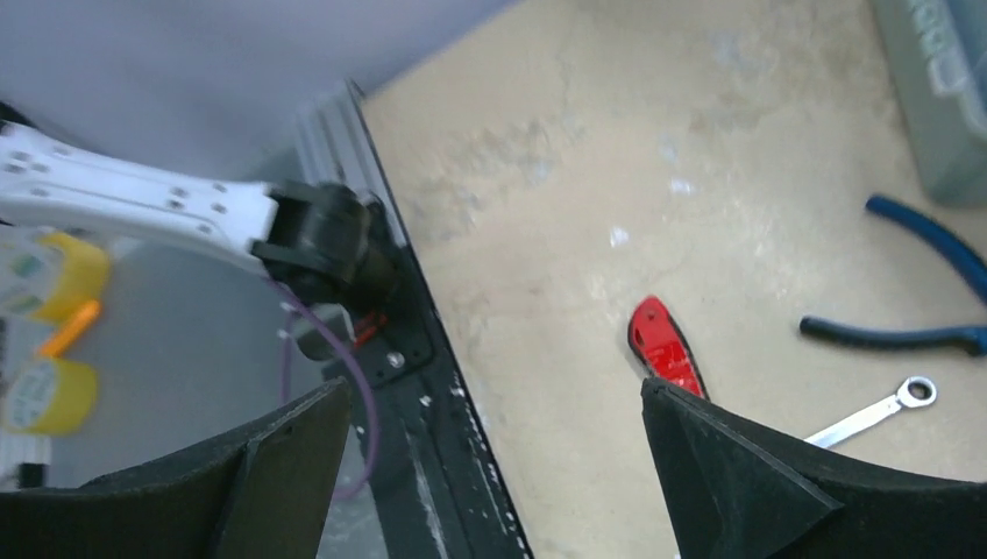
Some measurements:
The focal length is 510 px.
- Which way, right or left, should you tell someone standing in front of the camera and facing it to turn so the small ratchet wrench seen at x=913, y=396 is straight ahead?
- Left.
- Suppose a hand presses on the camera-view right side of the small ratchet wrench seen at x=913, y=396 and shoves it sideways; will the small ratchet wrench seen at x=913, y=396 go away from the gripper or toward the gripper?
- Toward the gripper.
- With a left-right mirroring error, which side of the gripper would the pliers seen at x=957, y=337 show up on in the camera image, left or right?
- Left.
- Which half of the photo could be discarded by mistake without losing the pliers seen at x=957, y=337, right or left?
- Left.
